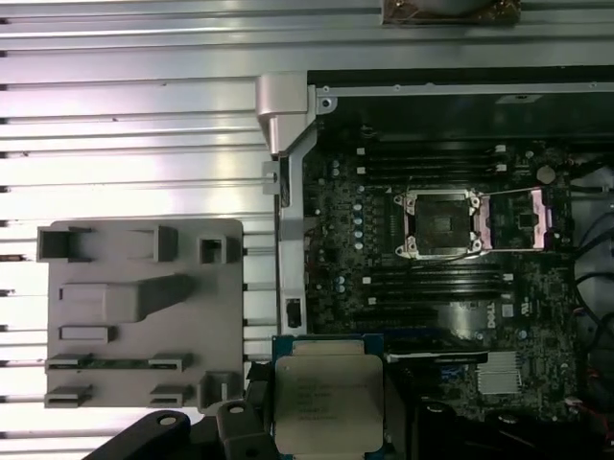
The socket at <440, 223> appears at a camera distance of 0.41 m.
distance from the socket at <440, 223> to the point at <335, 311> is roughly 0.15 m
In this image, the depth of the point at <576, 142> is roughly 0.42 m.
